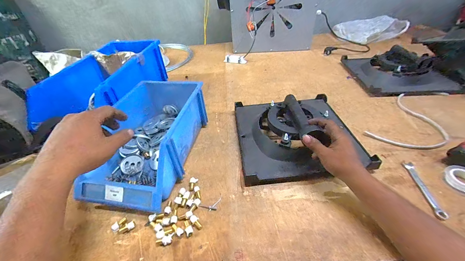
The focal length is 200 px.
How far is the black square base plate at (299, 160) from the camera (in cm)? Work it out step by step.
Opposite edges: (244, 179), (381, 160)
Actual span: about 36.2 cm
Span in pixels = sqrt((381 - 244)^2 + (179 - 160)^2) = 138 px
Depth = focal length * actual span / span in pixels = 200 * 36.2 / 138 = 52.5 cm
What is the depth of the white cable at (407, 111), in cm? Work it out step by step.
Opposite edges: (397, 97), (448, 142)
Actual span: about 18.5 cm
Span in pixels = sqrt((448 - 397)^2 + (142 - 97)^2) = 68 px
Depth = focal length * actual span / span in pixels = 200 * 18.5 / 68 = 54.4 cm
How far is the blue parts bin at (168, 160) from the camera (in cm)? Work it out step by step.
Opposite edges: (182, 81), (117, 207)
Actual span: about 35.5 cm
Span in pixels = sqrt((182 - 117)^2 + (207 - 81)^2) = 142 px
Depth = focal length * actual span / span in pixels = 200 * 35.5 / 142 = 50.0 cm
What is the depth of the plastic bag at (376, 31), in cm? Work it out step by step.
Opposite edges: (336, 34), (409, 22)
Actual span: about 41.8 cm
Span in pixels = sqrt((409 - 336)^2 + (34 - 22)^2) = 74 px
Depth = focal length * actual span / span in pixels = 200 * 41.8 / 74 = 113.0 cm
